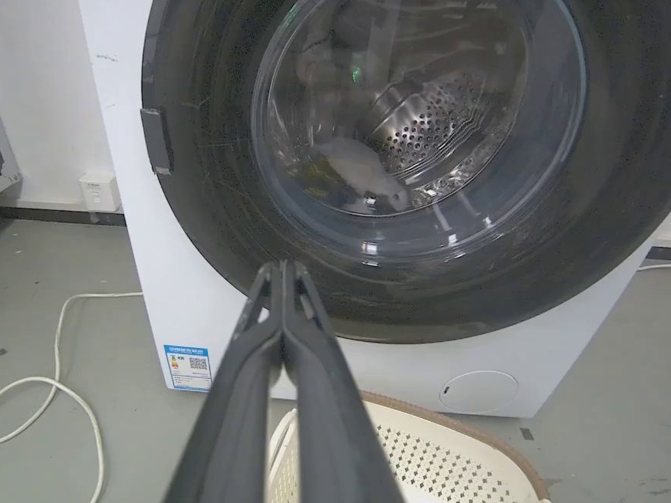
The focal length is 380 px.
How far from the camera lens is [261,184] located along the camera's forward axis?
1.314ft

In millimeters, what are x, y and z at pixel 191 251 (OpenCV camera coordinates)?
(-179, 0, 447)

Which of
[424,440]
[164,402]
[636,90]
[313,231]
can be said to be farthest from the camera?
[164,402]

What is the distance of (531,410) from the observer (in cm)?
63.8

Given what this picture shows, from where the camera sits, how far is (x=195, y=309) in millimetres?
502

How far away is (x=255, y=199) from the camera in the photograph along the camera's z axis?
400 millimetres

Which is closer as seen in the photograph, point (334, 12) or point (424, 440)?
point (334, 12)

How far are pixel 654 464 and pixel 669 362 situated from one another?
0.911ft

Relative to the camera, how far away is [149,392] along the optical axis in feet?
2.064

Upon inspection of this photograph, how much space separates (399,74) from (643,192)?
9.71 inches

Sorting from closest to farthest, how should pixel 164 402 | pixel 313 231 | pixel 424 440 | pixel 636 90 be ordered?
pixel 636 90 → pixel 313 231 → pixel 424 440 → pixel 164 402

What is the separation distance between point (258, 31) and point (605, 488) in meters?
0.780

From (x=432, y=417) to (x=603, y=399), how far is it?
1.455 ft

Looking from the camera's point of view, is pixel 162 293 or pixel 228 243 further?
pixel 162 293

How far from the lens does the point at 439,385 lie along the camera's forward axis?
59.6 cm

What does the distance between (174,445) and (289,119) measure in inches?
20.42

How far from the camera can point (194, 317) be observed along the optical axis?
511mm

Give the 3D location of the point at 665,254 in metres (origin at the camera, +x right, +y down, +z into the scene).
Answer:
(0.907, 0.007, 1.112)

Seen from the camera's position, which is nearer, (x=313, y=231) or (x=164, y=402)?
(x=313, y=231)

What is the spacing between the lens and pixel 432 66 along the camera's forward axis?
37.6cm

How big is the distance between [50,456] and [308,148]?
23.88 inches

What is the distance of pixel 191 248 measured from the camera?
44.4cm

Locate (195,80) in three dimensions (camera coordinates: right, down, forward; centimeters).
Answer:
(-12.5, -15.3, 31.9)
